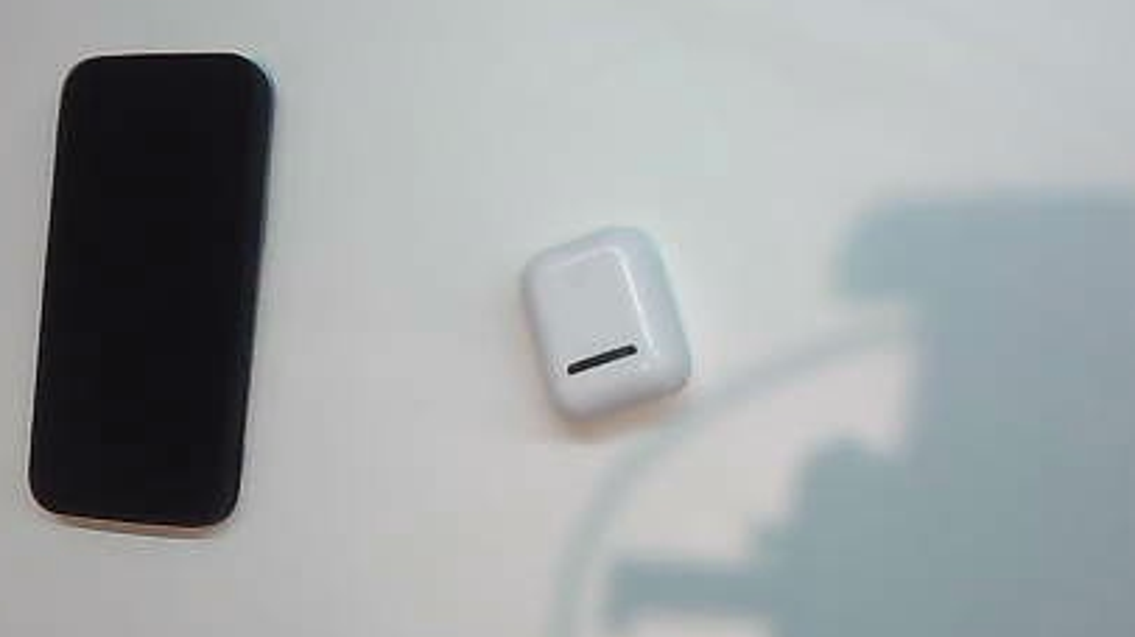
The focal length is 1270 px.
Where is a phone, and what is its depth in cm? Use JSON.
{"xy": [157, 196], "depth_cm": 44.5}
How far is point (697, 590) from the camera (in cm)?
38.3
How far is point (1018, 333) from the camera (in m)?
0.360
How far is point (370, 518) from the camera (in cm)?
42.1
